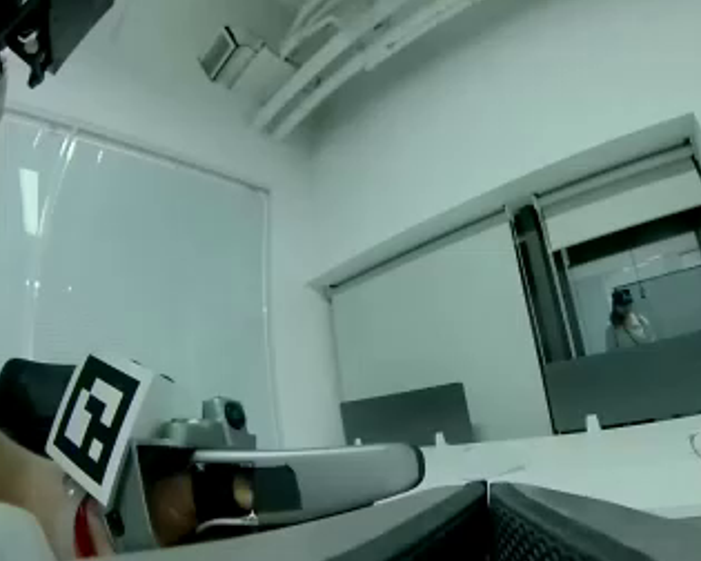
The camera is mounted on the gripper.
[request] From this vantage point, how far off is the spot at (642,450)? (in m) No need to be exact.
[reply] 0.5 meters
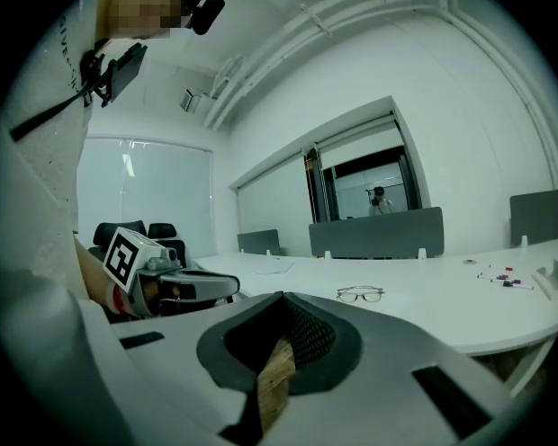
[request] From this vantage point, how far off is the spot at (310,150)? (in m) No need to be exact.
[reply] 1.3 meters
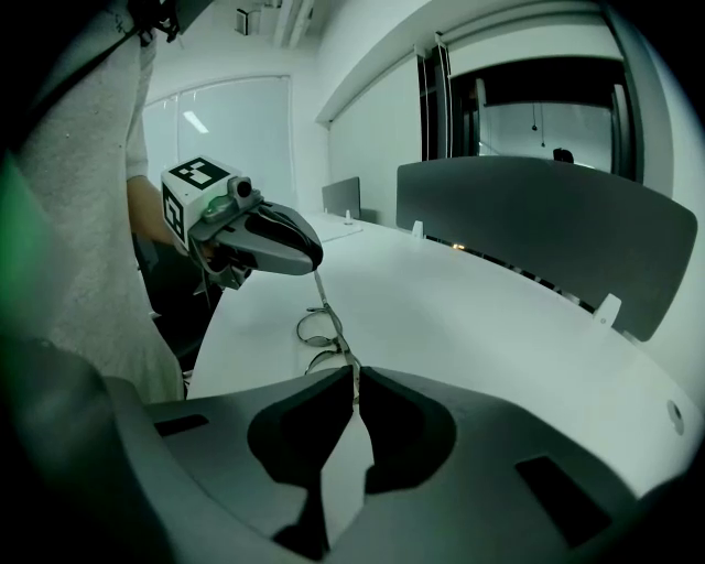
[request] From this vantage point, how far off is the spot at (451,261)? (in m) No need to be exact.
[reply] 0.4 meters
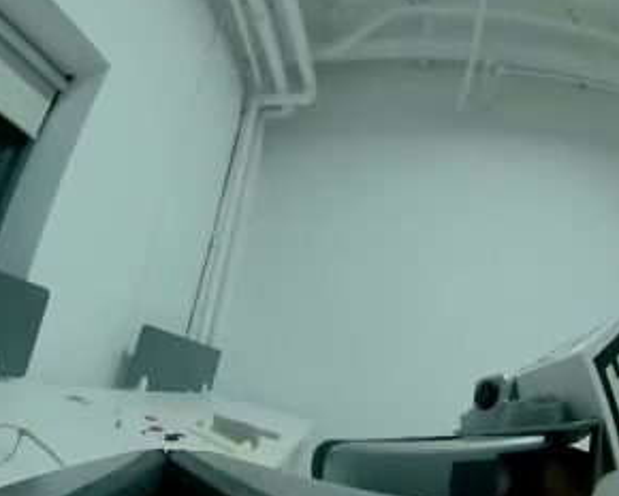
[request] From this vantage point, how far off is the spot at (60,225)? (in m) No need to be exact.
[reply] 0.7 meters
